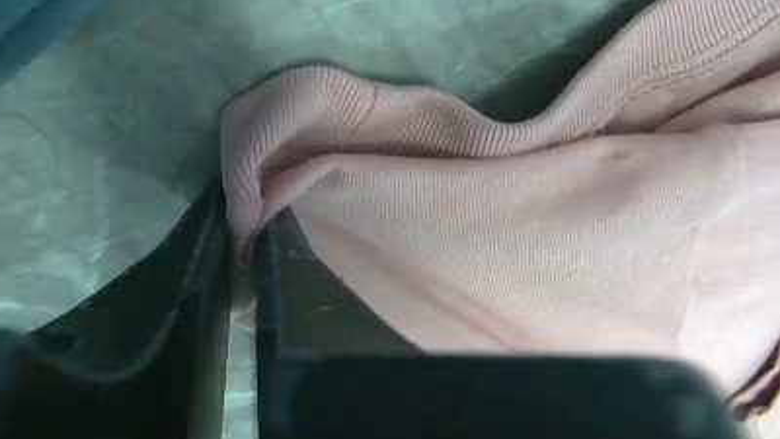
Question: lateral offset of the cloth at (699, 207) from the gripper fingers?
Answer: Right 4in.

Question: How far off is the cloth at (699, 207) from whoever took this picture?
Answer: Approximately 6in.

